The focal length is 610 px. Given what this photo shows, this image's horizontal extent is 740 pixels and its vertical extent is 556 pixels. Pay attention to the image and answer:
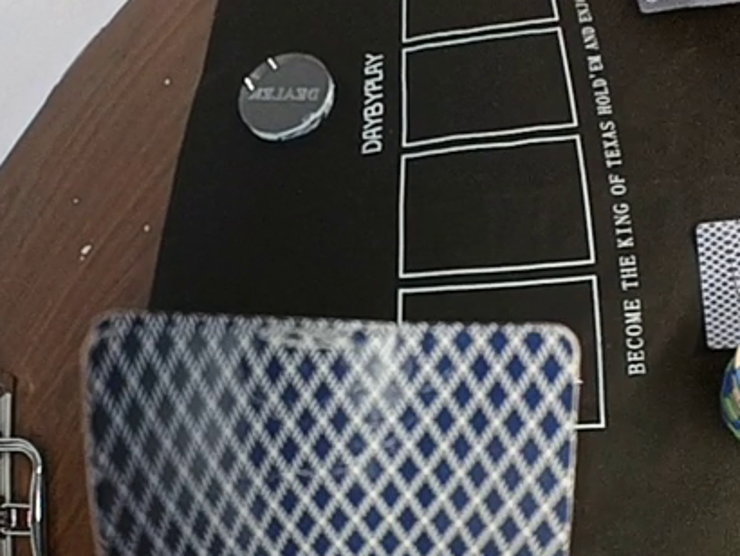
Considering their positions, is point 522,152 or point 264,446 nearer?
point 264,446

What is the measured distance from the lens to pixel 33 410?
358 mm

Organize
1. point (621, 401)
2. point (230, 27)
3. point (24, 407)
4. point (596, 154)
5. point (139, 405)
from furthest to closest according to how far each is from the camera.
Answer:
point (230, 27)
point (24, 407)
point (596, 154)
point (621, 401)
point (139, 405)

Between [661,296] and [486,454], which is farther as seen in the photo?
[661,296]

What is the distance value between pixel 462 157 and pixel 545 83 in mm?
64

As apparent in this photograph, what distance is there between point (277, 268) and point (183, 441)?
0.265 meters

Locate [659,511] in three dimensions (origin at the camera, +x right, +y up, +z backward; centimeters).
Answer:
(12.2, -9.7, -22.2)

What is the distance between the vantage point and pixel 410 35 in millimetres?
353

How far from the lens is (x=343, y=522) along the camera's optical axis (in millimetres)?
62

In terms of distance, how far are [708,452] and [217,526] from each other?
9.22 inches

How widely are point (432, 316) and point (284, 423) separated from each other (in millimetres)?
229

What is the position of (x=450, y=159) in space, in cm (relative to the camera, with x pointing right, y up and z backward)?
(4.2, 6.2, -31.5)

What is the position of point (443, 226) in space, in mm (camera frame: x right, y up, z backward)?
(37, 26, -303)

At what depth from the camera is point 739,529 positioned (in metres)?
0.207

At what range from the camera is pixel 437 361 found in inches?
2.49

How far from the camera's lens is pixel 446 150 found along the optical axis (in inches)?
12.51

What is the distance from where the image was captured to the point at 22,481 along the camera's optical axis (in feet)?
1.117

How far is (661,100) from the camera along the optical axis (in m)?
0.286

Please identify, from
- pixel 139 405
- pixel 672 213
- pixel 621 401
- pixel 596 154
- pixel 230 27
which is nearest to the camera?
pixel 139 405

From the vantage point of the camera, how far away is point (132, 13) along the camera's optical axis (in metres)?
0.473

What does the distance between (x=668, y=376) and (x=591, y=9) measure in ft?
0.704

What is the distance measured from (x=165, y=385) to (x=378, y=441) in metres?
0.023

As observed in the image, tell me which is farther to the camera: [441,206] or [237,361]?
[441,206]
